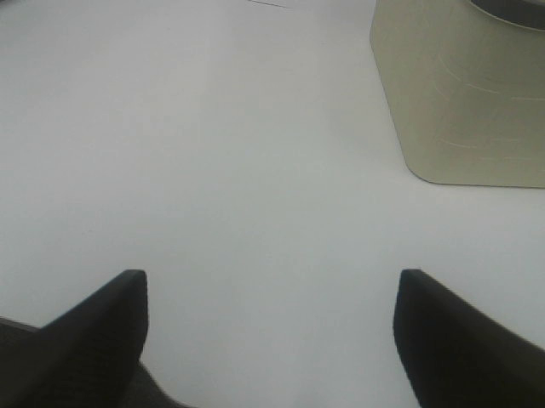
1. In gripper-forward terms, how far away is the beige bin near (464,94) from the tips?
27.4 cm from the fingertips.
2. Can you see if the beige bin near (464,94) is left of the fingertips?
No.
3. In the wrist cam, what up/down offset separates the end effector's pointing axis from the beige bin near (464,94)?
Go 1.6 cm up.
